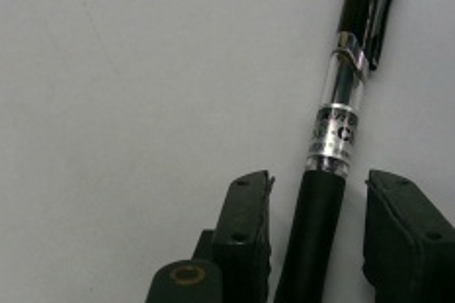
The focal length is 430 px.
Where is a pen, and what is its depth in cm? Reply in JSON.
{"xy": [309, 245], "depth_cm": 10.6}
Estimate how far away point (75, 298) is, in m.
0.12
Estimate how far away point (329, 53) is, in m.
0.13
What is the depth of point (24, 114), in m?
0.14
